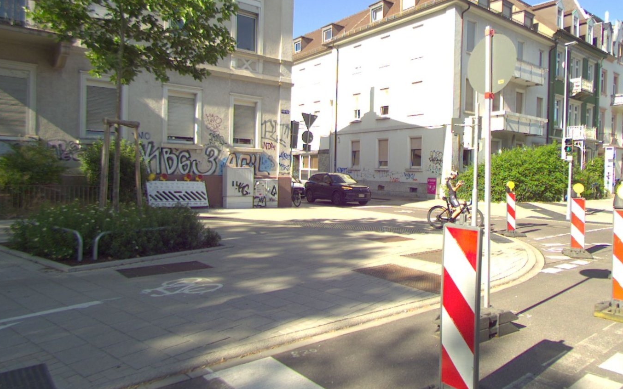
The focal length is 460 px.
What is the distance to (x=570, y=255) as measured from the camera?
903cm

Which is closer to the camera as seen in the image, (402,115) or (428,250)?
(428,250)

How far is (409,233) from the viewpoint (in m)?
11.5

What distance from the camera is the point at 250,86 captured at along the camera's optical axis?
18227 millimetres

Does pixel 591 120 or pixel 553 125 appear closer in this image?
pixel 553 125

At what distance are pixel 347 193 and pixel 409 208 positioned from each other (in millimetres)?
3556

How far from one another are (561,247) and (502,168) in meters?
15.6

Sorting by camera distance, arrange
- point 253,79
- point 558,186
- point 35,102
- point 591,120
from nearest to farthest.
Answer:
1. point 35,102
2. point 253,79
3. point 558,186
4. point 591,120

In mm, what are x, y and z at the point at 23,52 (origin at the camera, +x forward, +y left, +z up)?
(13700, 8330, 4003)

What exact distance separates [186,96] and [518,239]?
1213cm

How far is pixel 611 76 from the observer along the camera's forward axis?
4092 centimetres

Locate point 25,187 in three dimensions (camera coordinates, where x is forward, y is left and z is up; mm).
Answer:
(12714, 7577, 189)

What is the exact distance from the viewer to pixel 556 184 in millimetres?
24339

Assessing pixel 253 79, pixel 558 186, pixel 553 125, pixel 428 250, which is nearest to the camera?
pixel 428 250

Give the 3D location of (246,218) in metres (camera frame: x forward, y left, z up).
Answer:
(13.57, 1.88, -0.67)

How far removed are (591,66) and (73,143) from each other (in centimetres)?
4038

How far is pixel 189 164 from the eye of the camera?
16.9 metres

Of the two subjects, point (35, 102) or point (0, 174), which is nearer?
point (0, 174)

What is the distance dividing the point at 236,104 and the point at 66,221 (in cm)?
1113

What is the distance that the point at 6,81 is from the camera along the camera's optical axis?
1354cm

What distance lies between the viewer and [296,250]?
340 inches

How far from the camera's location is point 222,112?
17.6 metres

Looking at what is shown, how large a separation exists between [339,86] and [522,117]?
1386 cm
